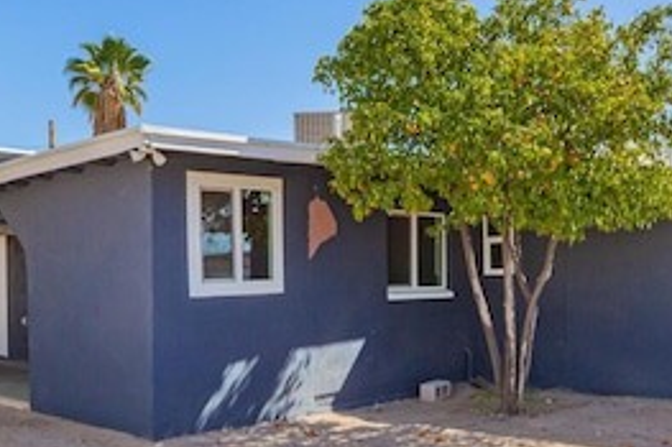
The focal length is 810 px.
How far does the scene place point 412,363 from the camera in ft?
31.5

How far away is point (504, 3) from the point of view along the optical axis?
7.54 m

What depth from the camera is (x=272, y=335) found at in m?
8.12

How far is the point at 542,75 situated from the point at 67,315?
5.28 meters

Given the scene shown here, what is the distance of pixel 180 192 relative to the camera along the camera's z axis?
24.4 feet

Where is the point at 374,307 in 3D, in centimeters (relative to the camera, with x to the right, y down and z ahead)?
(45, 97, 914)

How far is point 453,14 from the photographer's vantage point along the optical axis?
287 inches

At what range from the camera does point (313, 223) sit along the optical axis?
8539mm

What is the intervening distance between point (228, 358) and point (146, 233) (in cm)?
147

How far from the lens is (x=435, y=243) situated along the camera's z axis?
33.3 ft

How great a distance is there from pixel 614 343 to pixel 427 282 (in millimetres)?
2387

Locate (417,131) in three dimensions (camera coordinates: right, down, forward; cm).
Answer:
(72, -79, 706)

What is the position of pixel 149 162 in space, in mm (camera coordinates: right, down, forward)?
(-1602, -515, 7193)

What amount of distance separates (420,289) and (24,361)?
7.64 meters

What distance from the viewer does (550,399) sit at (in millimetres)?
9167

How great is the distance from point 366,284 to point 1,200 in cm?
435

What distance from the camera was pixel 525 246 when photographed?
33.5 ft

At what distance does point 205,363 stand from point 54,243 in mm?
2345

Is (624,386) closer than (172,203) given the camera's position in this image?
No
